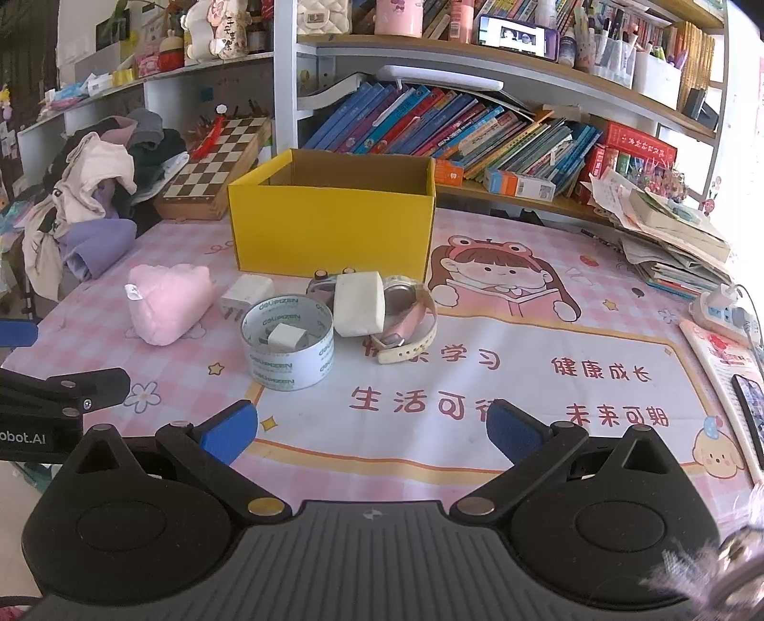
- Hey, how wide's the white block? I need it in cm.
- Around 4.5 centimeters, I'd say.
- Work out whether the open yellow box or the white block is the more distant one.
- the open yellow box
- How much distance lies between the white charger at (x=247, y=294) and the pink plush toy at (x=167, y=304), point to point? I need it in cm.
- Around 8.8 centimeters, point to point.
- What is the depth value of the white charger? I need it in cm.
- About 36.0 centimeters from the camera.
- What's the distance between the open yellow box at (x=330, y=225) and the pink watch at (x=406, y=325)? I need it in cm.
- Approximately 14.5 centimeters.
